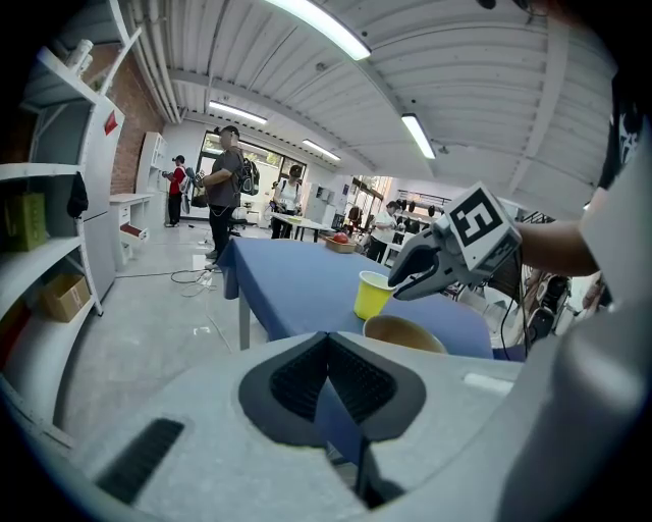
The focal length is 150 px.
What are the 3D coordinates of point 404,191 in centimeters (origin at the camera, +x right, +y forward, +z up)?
(271.3, 475.2, 227.7)

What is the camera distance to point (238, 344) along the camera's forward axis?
3.029 feet

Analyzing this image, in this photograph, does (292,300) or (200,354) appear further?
(200,354)

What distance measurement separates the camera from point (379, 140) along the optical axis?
2889 mm

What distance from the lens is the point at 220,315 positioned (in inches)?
43.20

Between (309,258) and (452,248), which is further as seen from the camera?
(309,258)

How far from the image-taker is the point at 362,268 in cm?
60.4

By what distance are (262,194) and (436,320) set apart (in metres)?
5.382

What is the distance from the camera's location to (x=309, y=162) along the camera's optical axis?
16.060 ft

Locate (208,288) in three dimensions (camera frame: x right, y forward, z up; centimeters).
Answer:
(-121.6, 134.3, -32.1)

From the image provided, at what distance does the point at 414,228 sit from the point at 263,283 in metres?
3.970

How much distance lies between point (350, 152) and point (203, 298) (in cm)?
455.9

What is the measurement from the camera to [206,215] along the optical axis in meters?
3.528

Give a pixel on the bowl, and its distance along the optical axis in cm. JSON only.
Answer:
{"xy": [404, 332], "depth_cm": 20.4}

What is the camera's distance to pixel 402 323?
0.207 metres

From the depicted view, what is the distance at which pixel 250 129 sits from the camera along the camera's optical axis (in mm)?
3429

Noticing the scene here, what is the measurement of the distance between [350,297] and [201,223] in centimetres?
438.2

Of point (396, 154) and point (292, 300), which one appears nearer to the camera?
point (292, 300)
